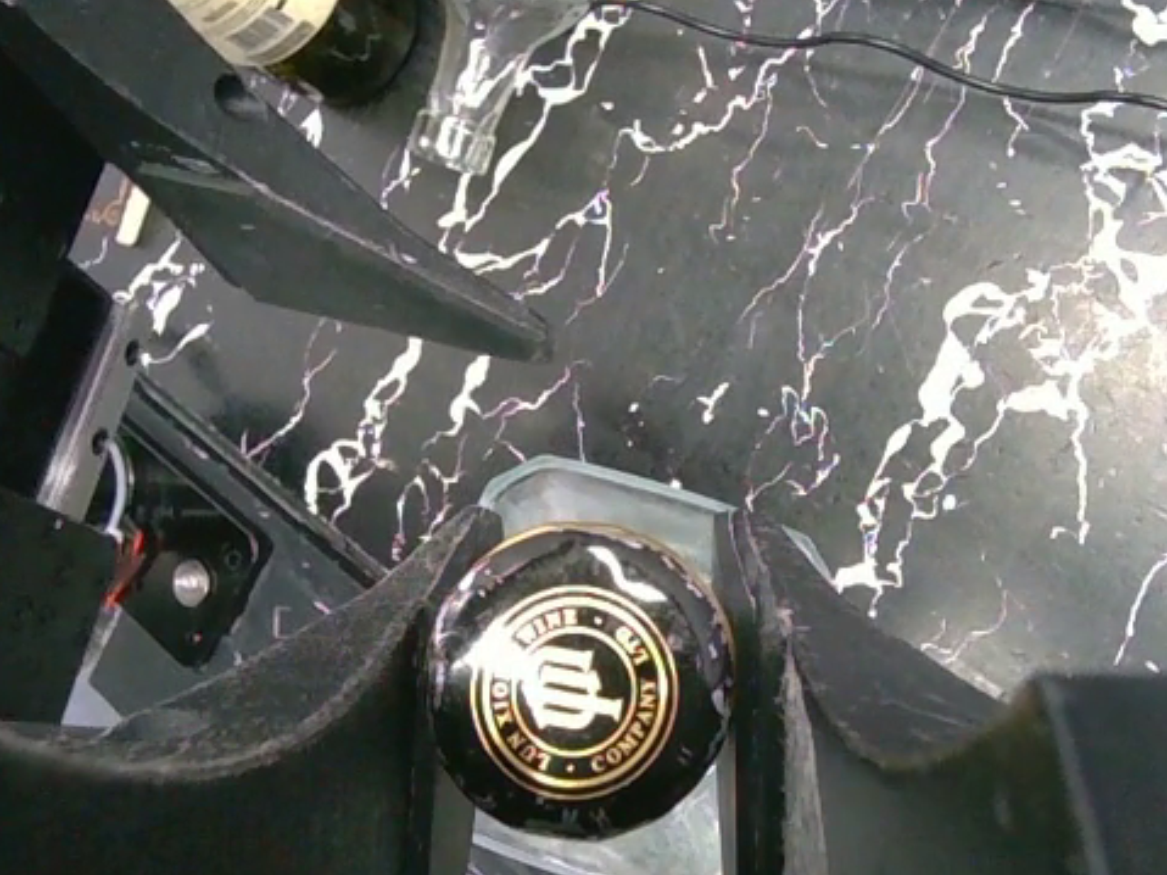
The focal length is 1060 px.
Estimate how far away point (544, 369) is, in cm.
41.6
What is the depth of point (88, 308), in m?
0.214
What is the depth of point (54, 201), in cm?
17.8
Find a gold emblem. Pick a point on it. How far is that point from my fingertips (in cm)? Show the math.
Where the fingertips would meet: at (611, 533), depth ≈ 14.9 cm
Gold emblem: at (576, 678), depth ≈ 9.6 cm
Forward = object depth − fingertip depth = 9.6 − 14.9 = -5.3 cm
Right of the fingertips ≈ 0.0 cm
Down from the fingertips ≈ 0.7 cm
Total distance = √(forward² + right² + down²) = √((-5.3)² + 0.0² + 0.7²) = 5.3 cm
